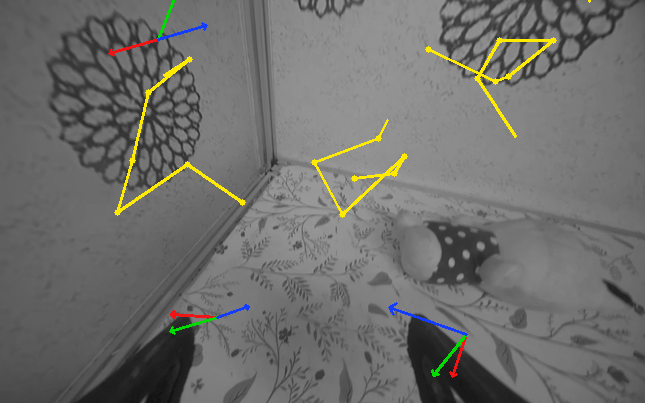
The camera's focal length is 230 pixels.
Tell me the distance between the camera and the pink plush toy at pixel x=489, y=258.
227 mm

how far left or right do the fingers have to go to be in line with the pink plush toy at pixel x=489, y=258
right: 190 mm

